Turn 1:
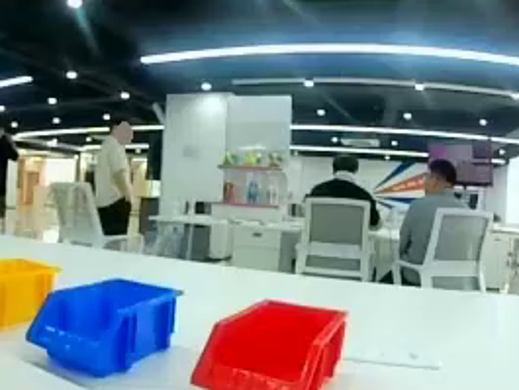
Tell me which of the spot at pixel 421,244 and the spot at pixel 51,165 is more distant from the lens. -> spot at pixel 51,165
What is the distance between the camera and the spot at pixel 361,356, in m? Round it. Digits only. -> 0.5
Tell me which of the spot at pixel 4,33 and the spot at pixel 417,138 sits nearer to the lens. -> spot at pixel 4,33
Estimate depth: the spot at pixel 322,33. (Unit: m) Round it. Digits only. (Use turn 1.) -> 3.9
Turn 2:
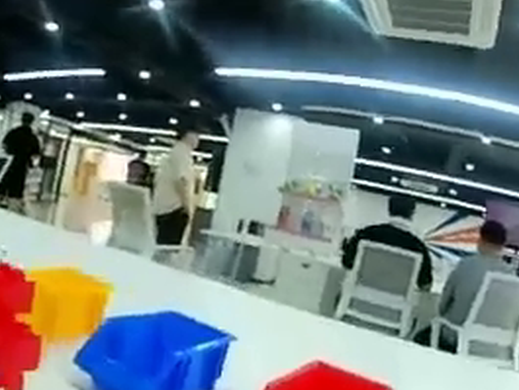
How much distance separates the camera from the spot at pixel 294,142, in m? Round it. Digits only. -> 4.6
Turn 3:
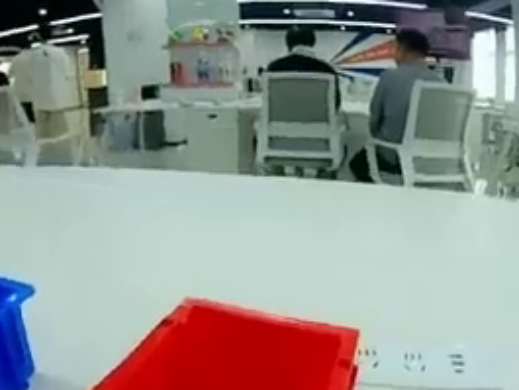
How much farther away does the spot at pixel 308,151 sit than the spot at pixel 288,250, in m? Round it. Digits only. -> 2.0
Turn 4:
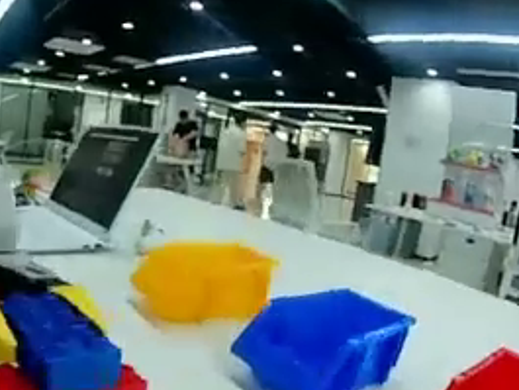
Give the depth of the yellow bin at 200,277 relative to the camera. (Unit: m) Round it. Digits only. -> 0.5
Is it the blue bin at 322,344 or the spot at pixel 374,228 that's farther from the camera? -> spot at pixel 374,228
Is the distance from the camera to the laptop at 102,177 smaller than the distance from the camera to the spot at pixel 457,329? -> no
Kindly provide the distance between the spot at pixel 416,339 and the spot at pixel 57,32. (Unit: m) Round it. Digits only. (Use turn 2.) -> 4.5
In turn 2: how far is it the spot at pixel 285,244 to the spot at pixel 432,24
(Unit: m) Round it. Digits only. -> 2.6
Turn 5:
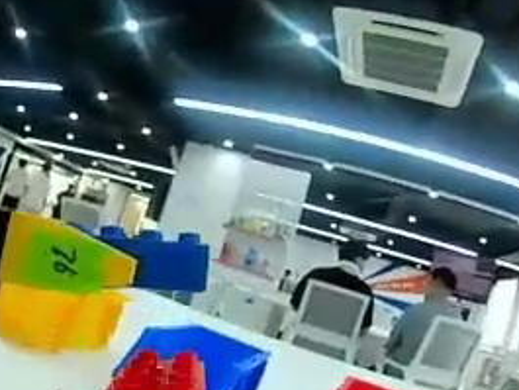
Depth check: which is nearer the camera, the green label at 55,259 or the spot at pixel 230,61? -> green label at 55,259
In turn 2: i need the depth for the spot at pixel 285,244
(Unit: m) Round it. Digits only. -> 4.2
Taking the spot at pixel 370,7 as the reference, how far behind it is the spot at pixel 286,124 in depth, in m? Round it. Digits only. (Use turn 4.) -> 1.8
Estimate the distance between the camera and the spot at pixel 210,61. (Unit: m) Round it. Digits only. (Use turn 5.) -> 3.7
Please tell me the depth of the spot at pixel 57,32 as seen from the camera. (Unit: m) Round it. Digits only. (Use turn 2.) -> 3.9
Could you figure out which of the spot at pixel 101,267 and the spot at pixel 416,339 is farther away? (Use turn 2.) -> spot at pixel 416,339
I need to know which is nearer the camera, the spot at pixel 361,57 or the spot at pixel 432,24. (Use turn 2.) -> spot at pixel 432,24
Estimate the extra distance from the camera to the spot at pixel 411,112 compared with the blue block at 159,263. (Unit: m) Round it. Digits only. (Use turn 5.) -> 3.5
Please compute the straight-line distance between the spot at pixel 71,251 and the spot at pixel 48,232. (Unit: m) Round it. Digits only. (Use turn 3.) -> 0.1
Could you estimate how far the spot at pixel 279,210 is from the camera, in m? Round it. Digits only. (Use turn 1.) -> 4.2
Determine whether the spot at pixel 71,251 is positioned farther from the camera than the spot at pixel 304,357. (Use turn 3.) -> yes
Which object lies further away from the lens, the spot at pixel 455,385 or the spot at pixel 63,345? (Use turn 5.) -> spot at pixel 455,385
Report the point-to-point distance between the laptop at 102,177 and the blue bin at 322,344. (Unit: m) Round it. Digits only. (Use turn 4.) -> 0.6
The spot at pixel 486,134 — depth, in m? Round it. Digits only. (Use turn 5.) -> 3.5
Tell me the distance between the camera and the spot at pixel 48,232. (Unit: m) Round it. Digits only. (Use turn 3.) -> 0.5
